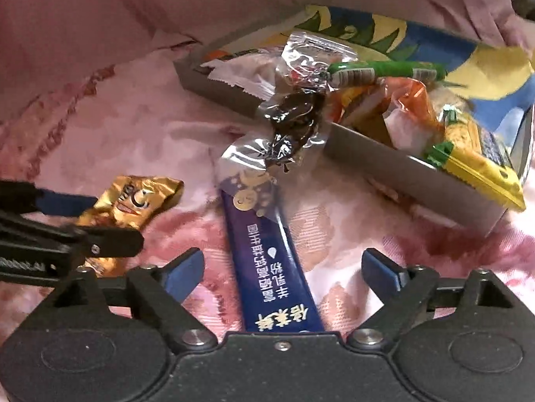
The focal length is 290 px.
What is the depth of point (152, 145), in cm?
25.1
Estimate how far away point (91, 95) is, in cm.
33.4
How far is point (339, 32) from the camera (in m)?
0.38
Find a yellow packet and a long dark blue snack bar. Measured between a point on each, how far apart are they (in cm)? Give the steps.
Yellow packet: at (471, 153), depth ~ 12.3 cm
Long dark blue snack bar: at (276, 298), depth ~ 14.9 cm
Offset across the image ~ 12.4 cm
Depth offset = 14.9 - 12.3 = 2.6 cm
Distance = sqrt(offset across the image**2 + depth offset**2) = sqrt(12.4**2 + 2.6**2) = 12.7 cm
